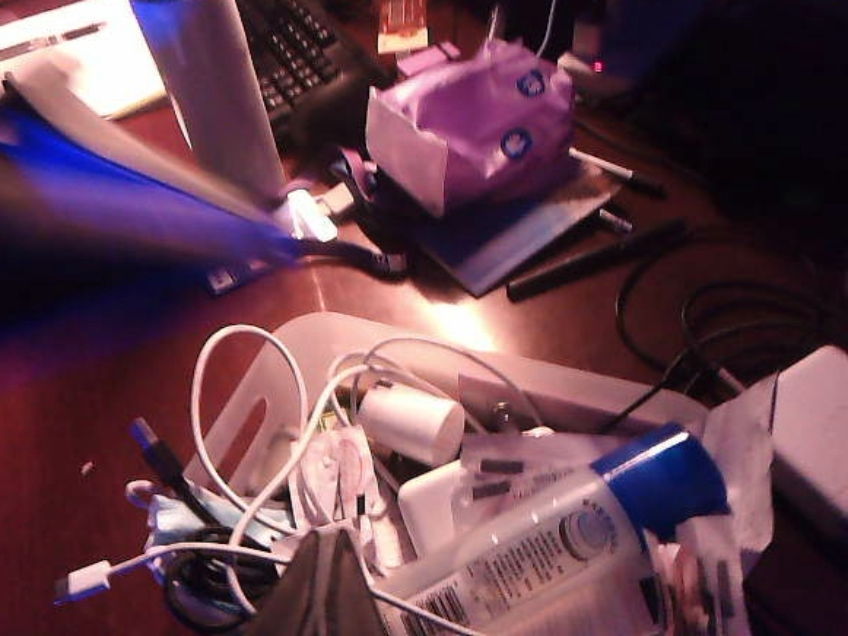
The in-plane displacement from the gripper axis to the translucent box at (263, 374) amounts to 59 mm to the left and 134 mm down.
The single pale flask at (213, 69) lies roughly 415 mm from the fingertips.
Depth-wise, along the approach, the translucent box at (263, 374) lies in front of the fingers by 200 mm.
